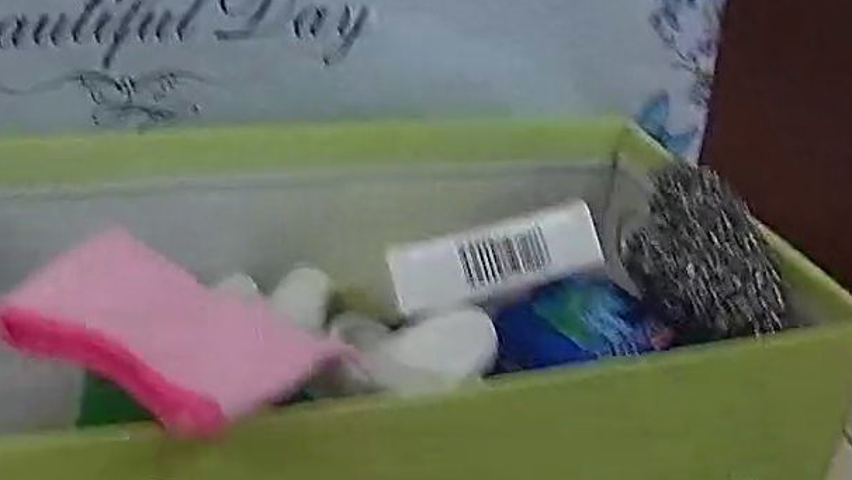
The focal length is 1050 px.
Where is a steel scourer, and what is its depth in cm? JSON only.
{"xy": [707, 258], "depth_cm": 33.1}
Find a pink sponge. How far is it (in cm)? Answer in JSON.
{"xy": [152, 328], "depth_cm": 23.4}
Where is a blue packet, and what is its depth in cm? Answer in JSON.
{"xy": [581, 321], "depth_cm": 31.7}
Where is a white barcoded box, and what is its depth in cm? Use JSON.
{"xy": [497, 258], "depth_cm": 30.0}
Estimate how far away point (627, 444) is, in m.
0.273
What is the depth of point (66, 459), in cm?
20.7
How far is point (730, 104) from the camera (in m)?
0.448
